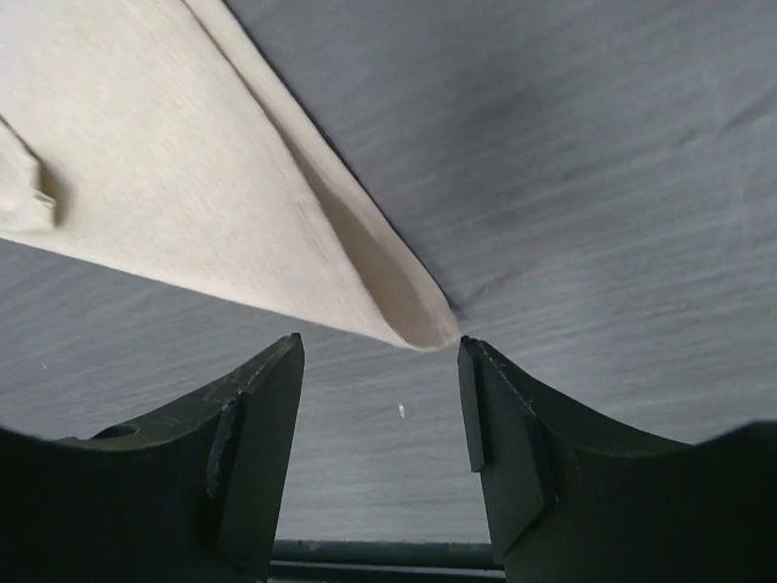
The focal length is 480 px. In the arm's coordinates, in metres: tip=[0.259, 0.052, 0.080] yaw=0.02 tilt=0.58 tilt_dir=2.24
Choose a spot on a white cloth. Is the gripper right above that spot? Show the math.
White cloth: pixel (190, 176)
Going straight down, the gripper lands at: (441, 274)
Offset right in the picture ≈ -0.126 m
Offset up in the picture ≈ 0.034 m
Picture right, in the arm's axes = (cos(yaw), sin(yaw)) = (cos(0.02), sin(0.02)) = (1.000, 0.020)
Picture up, in the arm's axes = (-sin(yaw), cos(yaw)) = (-0.020, 1.000)
Move = offset right * picture right + offset up * picture up = -0.126 * (1.000, 0.020) + 0.034 * (-0.020, 1.000) = (-0.127, 0.031) m
New position = tip + move = (0.259, 0.052) + (-0.127, 0.031) = (0.132, 0.083) m
Distance to move = sqrt((-0.127)^2 + 0.031^2) = 0.131 m
Lined up (within 0.02 m)? 0.131 >= 0.02, so no
